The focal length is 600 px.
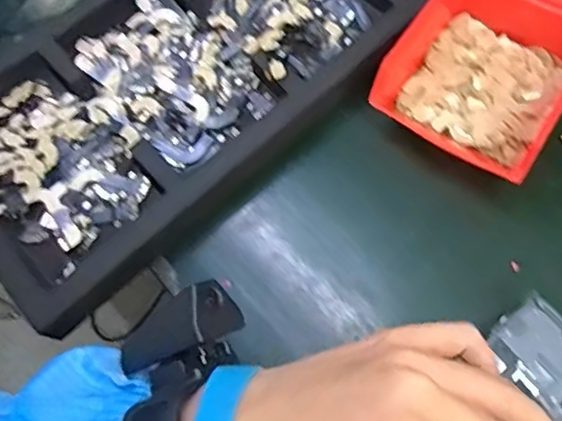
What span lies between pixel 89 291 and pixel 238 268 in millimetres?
100

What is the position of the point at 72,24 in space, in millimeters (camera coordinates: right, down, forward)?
(-176, -160, 508)

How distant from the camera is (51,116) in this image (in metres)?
0.48

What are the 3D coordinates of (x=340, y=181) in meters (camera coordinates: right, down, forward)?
(0.046, -0.024, 0.446)

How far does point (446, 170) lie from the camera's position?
0.43 metres

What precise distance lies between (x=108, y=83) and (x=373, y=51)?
0.22m

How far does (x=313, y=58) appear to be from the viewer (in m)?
0.47

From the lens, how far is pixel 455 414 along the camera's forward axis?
0.24 meters

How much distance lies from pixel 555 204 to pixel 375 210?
0.13 metres

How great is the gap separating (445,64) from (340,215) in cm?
14.5

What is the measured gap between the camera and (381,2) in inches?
18.88

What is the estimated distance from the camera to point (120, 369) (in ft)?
1.13

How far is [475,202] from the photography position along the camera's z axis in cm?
42.3

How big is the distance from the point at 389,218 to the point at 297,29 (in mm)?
177

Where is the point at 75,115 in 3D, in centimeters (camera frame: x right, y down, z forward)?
(-16.3, -7.8, 48.2)

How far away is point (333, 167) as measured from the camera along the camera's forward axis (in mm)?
450

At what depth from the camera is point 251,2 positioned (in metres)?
0.50

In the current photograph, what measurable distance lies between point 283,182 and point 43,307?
0.19 metres
